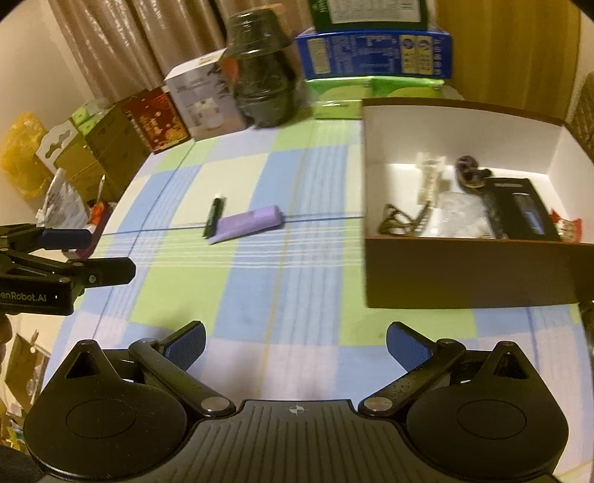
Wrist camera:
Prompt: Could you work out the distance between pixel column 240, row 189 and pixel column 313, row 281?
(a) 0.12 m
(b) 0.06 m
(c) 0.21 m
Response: c

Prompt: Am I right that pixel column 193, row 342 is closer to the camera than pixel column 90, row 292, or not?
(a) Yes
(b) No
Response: a

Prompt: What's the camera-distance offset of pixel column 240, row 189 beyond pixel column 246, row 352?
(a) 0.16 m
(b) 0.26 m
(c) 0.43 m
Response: a

